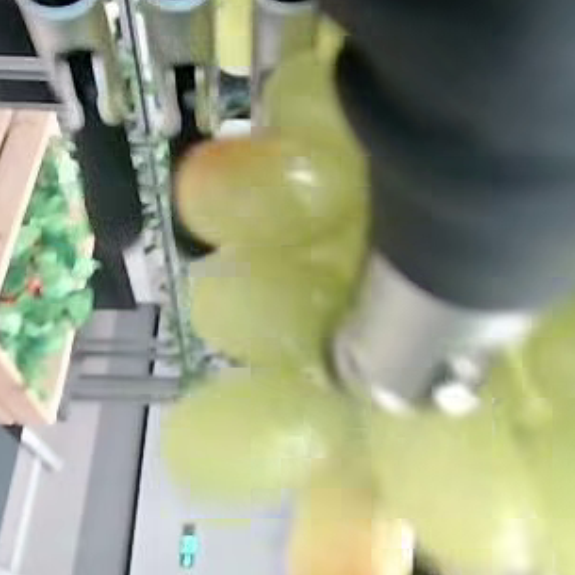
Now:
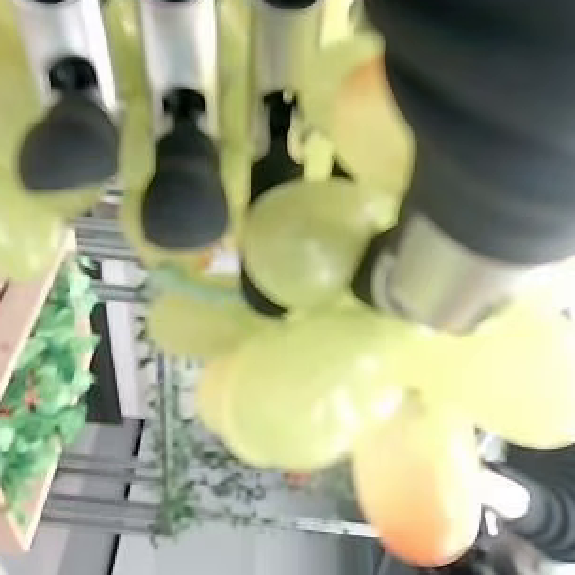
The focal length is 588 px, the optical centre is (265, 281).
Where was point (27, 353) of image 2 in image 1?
[22, 241]
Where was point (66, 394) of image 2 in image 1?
[70, 279]
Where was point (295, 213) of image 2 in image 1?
moved
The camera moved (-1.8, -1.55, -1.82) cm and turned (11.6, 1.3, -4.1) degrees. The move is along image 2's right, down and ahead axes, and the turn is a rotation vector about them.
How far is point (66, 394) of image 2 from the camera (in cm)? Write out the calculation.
In image 1: (70, 279)
Lens distortion: small
Without the rotation = (70, 279) rotated by (-11.6, -1.3, 4.1) degrees = (48, 385)
Parallax in x = 48 − 66 = -18 px
Pixels from centre = 48 − 265 = -217 px
Depth = (focal length × move right − pixels from centre × move ahead) ÷ parallax = (588 × (-1.8) − (-217) × (-1.82)) ÷ (-18) = (-1058.4 − 394.94) ÷ (-18) = -1453.34 ÷ (-18) = 80.7 cm
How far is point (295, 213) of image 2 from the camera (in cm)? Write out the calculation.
In image 1: it moved, so can't triangulate
Depth ≈ 11.7 cm
